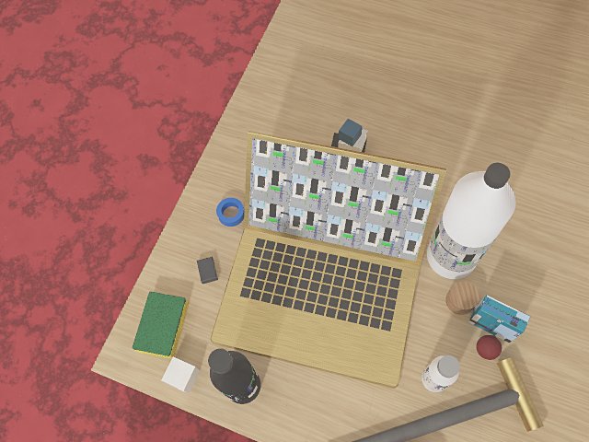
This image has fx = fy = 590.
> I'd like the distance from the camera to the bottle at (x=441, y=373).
About 858 mm.
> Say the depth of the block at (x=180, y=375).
Roughly 952 mm.
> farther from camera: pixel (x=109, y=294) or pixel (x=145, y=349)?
Pixel (x=109, y=294) is further away.
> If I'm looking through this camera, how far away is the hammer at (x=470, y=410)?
I'd say 923 mm.
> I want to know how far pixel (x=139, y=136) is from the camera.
Close to 2105 mm.
